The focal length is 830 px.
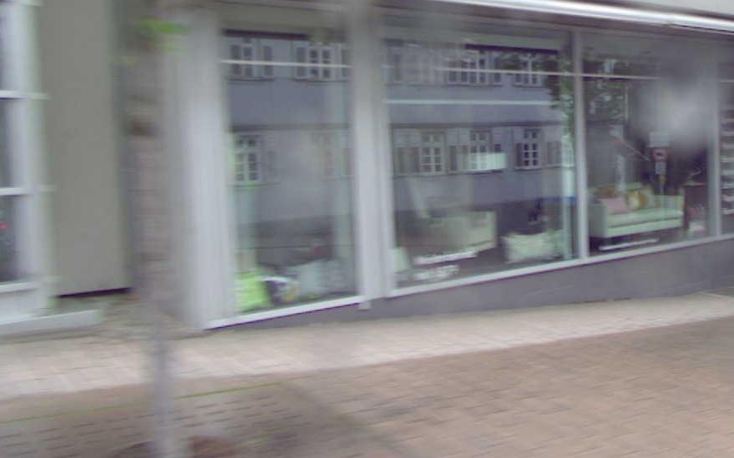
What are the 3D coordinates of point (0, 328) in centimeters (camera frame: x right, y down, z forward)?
(-272, 72, 691)

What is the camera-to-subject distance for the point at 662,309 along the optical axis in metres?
9.01

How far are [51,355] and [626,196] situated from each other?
6904mm

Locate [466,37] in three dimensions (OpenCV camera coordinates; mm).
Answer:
(1053, -1938, 8581)

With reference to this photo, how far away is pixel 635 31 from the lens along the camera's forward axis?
9.90m

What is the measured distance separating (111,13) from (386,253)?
10.8 feet

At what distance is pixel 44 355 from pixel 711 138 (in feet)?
28.1

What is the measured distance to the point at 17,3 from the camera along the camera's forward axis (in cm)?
695

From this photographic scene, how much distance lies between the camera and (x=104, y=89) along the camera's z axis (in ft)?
26.5

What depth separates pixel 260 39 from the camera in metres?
8.04

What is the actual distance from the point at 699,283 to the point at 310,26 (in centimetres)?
626

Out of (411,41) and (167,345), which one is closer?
(167,345)

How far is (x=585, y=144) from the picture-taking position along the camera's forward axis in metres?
9.51

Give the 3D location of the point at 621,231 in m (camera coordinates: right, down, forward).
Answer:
(3.25, 0.04, 10.17)

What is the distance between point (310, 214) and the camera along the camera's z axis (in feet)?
35.7

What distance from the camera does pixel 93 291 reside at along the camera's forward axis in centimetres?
820

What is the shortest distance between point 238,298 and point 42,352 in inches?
64.2

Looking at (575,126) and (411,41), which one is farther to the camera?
(575,126)

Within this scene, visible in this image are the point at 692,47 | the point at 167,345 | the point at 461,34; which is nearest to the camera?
the point at 167,345

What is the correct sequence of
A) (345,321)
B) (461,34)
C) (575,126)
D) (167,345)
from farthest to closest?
1. (575,126)
2. (461,34)
3. (345,321)
4. (167,345)

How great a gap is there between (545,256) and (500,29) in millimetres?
2595

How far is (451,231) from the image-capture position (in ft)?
29.6

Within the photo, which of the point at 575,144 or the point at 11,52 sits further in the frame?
the point at 575,144
